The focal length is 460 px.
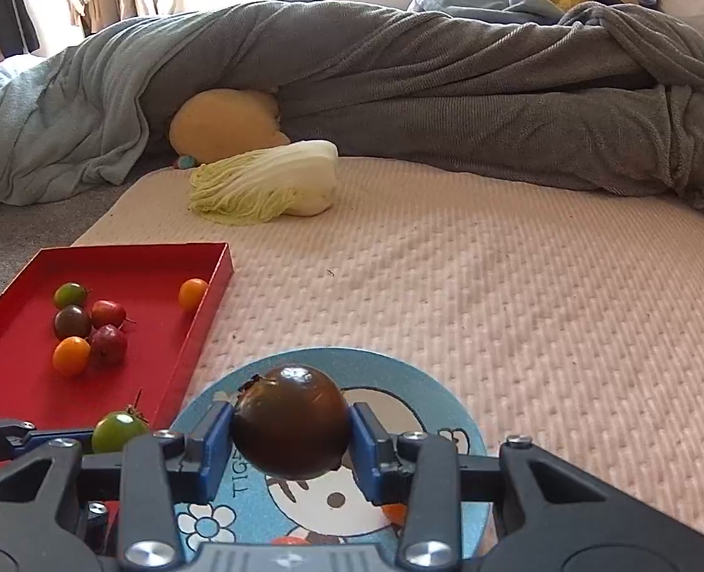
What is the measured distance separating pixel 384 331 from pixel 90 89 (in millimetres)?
679

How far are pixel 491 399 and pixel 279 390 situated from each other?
0.234 m

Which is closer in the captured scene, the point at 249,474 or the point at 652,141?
the point at 249,474

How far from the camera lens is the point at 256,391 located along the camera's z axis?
13.0 centimetres

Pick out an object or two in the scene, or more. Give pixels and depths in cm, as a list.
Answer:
- bed mat (544, 299): 40.7 cm
- dark tomato (292, 419): 12.4 cm

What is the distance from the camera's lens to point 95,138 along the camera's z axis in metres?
0.686

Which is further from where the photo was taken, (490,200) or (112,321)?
(490,200)

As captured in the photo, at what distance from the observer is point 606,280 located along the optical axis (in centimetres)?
42.0

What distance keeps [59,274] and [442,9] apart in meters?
0.828

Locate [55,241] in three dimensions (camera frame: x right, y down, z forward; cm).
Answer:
(-40.1, -6.5, 55.1)

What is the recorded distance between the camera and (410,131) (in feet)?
2.082

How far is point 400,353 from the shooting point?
367mm

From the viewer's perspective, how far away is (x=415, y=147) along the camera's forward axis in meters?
0.643

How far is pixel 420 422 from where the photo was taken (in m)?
0.303

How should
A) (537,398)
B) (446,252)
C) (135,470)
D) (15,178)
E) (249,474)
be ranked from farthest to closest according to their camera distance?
(15,178) > (446,252) > (537,398) > (249,474) > (135,470)

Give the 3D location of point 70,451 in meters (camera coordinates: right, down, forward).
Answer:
(-0.055, 0.033, 0.077)

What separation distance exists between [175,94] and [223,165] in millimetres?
226

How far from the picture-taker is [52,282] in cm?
46.1
